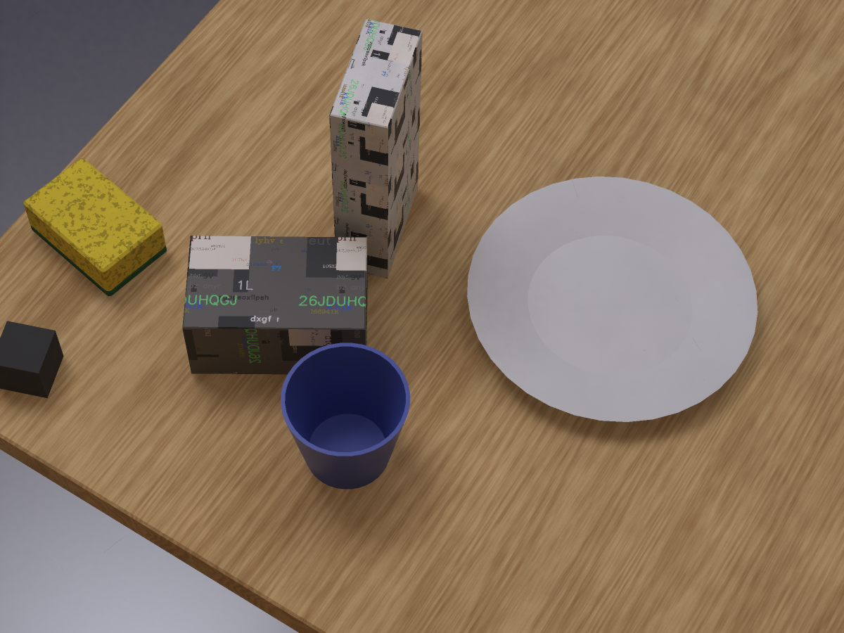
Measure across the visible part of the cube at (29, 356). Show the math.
Actual span ~ 5.0 cm
Opposite edges: (22, 392), (36, 326)
Span in pixels = sqrt((36 - 22)**2 + (392 - 326)**2) = 67 px
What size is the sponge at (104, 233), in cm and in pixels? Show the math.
Actual span ~ 10.0 cm
Opposite edges: (47, 183), (144, 268)
Span in pixels = sqrt((144 - 47)**2 + (268 - 183)**2) = 129 px
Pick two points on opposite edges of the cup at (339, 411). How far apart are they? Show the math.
Actual span ~ 9.9 cm
Opposite edges: (314, 475), (367, 346)
Span in pixels = sqrt((367 - 314)**2 + (475 - 346)**2) = 139 px
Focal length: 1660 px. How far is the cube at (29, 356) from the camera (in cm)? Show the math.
Depth = focal length * actual span / span in pixels = 1660 * 5.0 / 67 = 123.9 cm
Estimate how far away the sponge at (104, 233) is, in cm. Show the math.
Depth = focal length * actual span / span in pixels = 1660 * 10.0 / 129 = 128.7 cm
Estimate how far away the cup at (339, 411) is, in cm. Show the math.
Depth = focal length * actual span / span in pixels = 1660 * 9.9 / 139 = 118.2 cm
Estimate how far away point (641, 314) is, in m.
1.266
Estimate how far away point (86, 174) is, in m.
1.284
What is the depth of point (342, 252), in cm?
121.5
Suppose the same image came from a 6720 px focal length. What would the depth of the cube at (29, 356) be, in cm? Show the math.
Depth = focal length * actual span / span in pixels = 6720 * 5.0 / 67 = 501.5 cm
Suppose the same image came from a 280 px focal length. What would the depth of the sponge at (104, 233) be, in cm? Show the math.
Depth = focal length * actual span / span in pixels = 280 * 10.0 / 129 = 21.7 cm
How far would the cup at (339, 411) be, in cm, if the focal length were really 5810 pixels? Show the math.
Depth = focal length * actual span / span in pixels = 5810 * 9.9 / 139 = 413.8 cm
